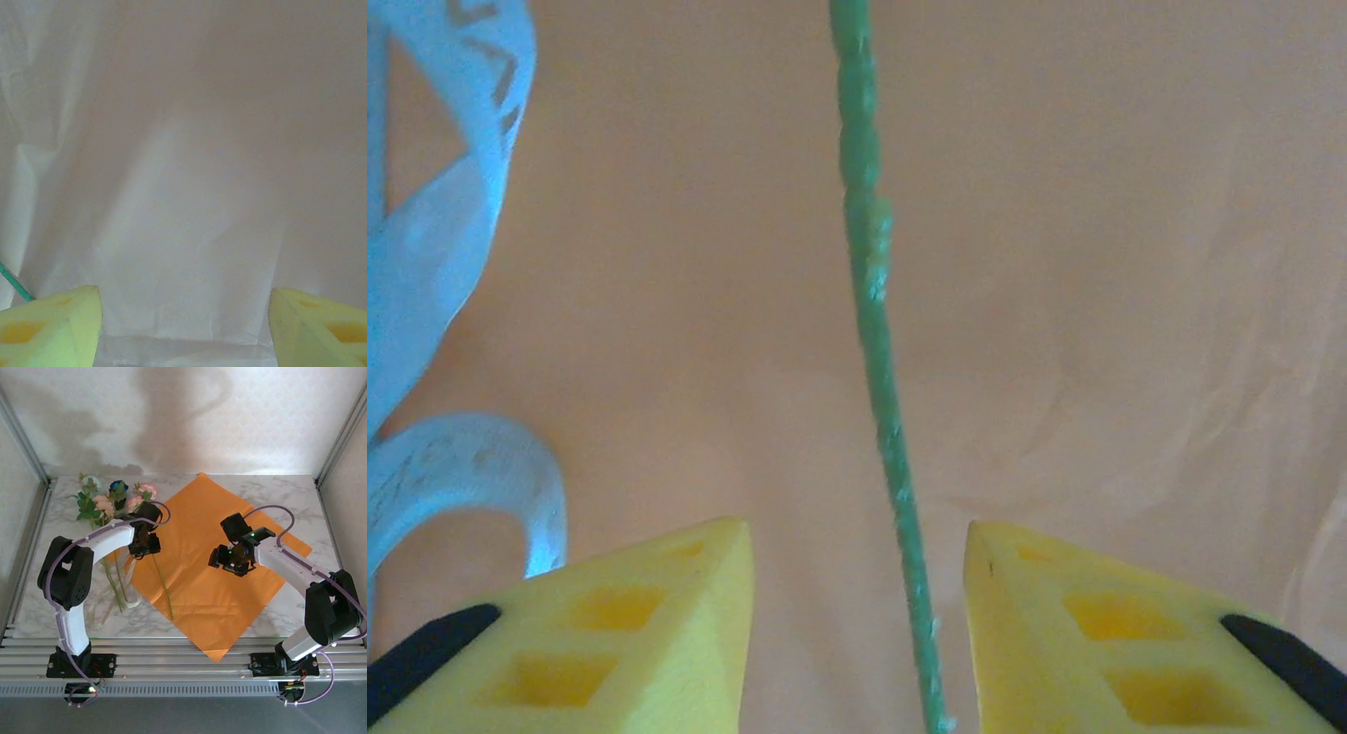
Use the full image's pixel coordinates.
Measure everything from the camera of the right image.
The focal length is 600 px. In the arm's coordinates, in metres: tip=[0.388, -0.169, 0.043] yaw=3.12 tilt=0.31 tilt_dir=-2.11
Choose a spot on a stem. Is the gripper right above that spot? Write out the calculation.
Stem: at (880, 352)
Spot straight below the gripper: (839, 474)
Error right in the picture ≈ 0.008 m
Error up in the picture ≈ 0.025 m
Picture right, in the arm's axes = (cos(yaw), sin(yaw)) = (cos(3.12), sin(3.12)) = (-1.000, 0.022)
Picture up, in the arm's axes = (-sin(yaw), cos(yaw)) = (-0.022, -1.000)
Move = error right × picture right + error up × picture up = 0.008 × (-1.000, 0.022) + 0.025 × (-0.022, -1.000) = (-0.009, -0.025) m
New position = tip + move = (0.388, -0.169) + (-0.009, -0.025) = (0.379, -0.194) m
Distance to move = √((-0.009)² + (-0.025)²) = 0.027 m
Lined up (within 0.02 m)? 0.027 ≥ 0.02, so no
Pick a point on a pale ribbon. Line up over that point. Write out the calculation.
Pale ribbon: at (444, 261)
Spot straight below the gripper: (839, 474)
Error right in the picture ≈ -0.069 m
Error up in the picture ≈ 0.044 m
Picture right, in the arm's axes = (cos(yaw), sin(yaw)) = (cos(3.12), sin(3.12)) = (-1.000, 0.022)
Picture up, in the arm's axes = (-sin(yaw), cos(yaw)) = (-0.022, -1.000)
Move = error right × picture right + error up × picture up = -0.069 × (-1.000, 0.022) + 0.044 × (-0.022, -1.000) = (0.068, -0.046) m
New position = tip + move = (0.388, -0.169) + (0.068, -0.046) = (0.456, -0.215) m
Distance to move = √(0.068² + (-0.046)²) = 0.082 m
Lined up before the move (within 0.02 m)? 0.082 ≥ 0.02, so no
